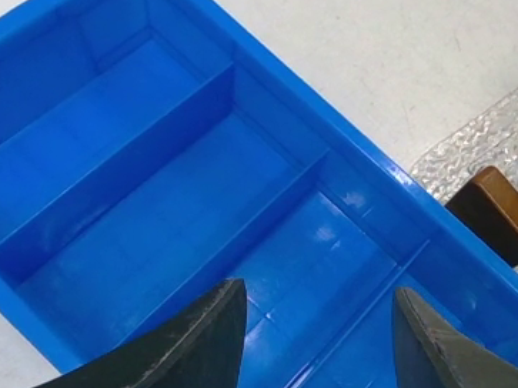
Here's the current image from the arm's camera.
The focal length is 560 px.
* **the blue bin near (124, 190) horizontal offset from tool tip:** Left by 13 centimetres
* **the brown block near (488, 204) range from camera:** 34 centimetres
* **the blue bin ahead of fingertips along the approach axis:** 17 centimetres
